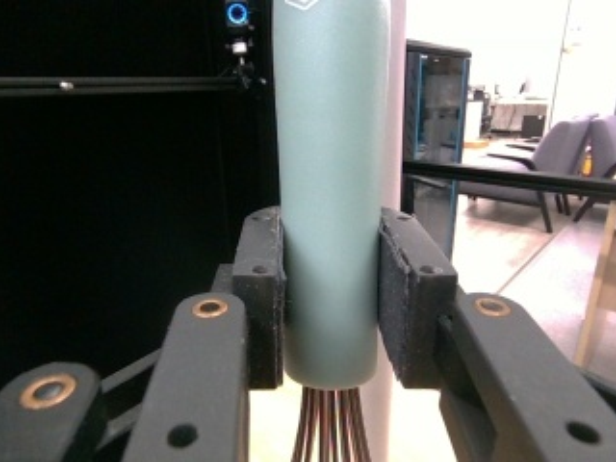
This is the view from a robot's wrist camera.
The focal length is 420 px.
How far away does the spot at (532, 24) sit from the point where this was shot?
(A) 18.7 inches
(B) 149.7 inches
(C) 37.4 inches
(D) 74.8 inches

B

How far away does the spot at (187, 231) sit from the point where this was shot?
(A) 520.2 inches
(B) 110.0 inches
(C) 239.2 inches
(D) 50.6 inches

D

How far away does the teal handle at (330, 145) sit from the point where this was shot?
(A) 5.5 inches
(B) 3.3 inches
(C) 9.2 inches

B

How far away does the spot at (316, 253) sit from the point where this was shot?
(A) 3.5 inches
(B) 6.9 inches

A

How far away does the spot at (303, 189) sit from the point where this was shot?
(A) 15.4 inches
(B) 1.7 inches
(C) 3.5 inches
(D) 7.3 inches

C

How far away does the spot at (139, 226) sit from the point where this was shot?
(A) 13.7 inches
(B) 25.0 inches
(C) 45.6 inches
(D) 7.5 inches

C

